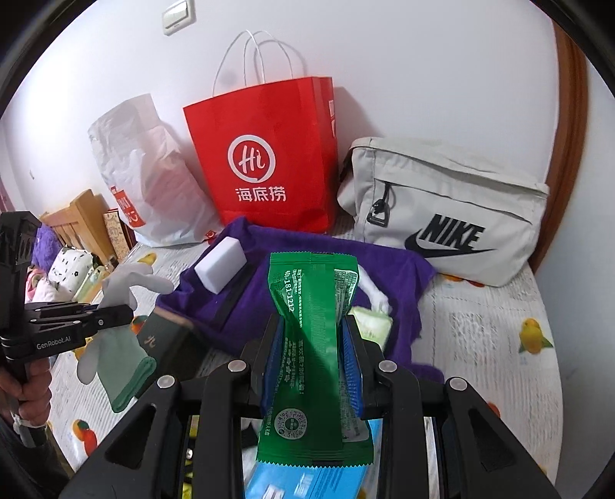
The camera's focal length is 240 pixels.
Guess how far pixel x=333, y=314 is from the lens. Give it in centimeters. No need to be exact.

11 cm or so.

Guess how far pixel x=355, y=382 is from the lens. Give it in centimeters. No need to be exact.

8 cm or so.

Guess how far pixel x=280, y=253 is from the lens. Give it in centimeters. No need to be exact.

15 cm or so.

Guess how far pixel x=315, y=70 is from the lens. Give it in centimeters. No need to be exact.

32 cm or so.

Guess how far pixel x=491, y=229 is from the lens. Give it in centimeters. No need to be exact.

26 cm or so.

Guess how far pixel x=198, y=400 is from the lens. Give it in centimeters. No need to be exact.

6 cm or so.

